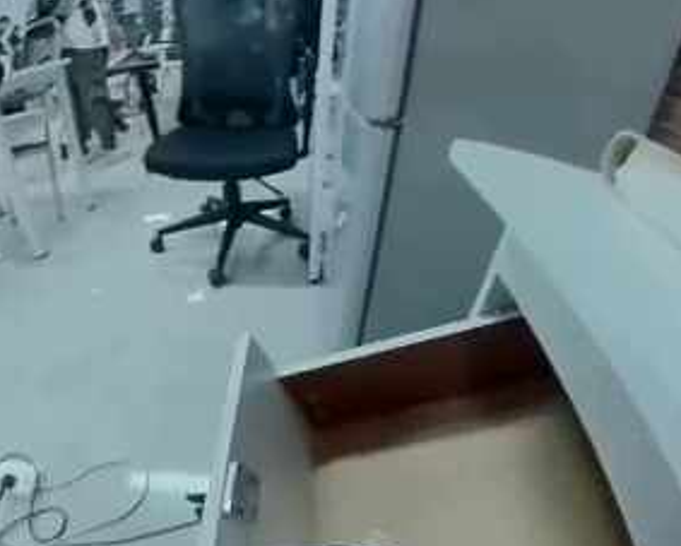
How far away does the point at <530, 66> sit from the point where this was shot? 55.2 cm
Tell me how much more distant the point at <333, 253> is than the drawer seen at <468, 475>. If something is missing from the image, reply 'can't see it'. 80.9 cm
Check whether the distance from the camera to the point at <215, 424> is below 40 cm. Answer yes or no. no
